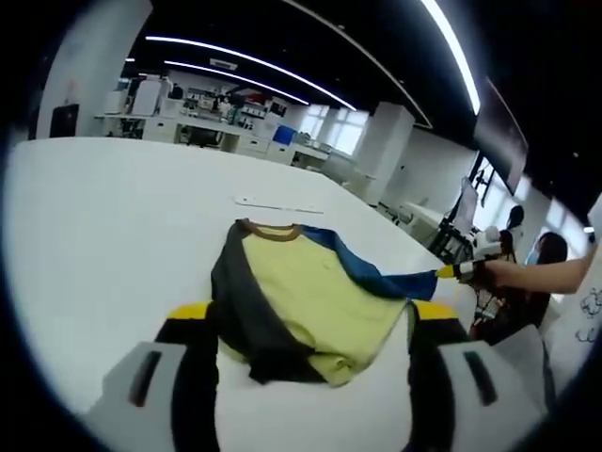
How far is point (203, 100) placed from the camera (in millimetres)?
4447

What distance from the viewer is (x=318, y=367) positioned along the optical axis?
0.596 feet

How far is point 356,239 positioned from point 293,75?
5.591 m

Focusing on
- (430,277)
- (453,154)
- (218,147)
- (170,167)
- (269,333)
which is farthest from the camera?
(453,154)

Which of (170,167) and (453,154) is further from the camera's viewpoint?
(453,154)

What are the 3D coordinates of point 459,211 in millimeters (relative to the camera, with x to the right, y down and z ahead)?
(717, -47, 757)

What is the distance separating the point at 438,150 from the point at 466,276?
540.9 centimetres

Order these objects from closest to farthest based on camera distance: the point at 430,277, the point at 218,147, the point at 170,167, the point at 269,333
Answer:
the point at 269,333 → the point at 430,277 → the point at 170,167 → the point at 218,147

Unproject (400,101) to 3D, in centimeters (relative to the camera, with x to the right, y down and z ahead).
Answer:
(225.3, -299.2, 393.9)

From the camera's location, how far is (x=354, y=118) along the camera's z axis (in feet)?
18.175

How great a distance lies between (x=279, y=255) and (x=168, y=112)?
232.1 centimetres

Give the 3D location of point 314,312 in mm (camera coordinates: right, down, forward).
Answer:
(6, 128, 259)

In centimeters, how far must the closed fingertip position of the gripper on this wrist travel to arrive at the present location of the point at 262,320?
9.5

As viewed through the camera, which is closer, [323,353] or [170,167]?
[323,353]

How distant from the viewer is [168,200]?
14.45 inches

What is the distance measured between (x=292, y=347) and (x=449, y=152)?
224.64 inches

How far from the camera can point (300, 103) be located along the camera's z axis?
6.189m

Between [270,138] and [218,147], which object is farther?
[218,147]

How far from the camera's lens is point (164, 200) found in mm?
360

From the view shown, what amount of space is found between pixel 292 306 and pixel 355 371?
0.402 ft

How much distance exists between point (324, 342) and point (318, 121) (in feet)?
22.984

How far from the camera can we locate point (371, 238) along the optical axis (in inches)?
24.69

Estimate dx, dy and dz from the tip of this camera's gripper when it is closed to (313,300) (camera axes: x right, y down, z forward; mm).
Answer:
(8, 69, 157)

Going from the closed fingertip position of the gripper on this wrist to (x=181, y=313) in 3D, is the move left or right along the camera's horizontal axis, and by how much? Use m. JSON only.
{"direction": "left", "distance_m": 0.070}

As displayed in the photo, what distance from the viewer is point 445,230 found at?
2.817 feet

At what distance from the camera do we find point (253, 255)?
325mm

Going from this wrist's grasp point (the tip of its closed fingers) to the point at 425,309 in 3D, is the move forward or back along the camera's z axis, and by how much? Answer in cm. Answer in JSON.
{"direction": "back", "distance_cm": 3.7}
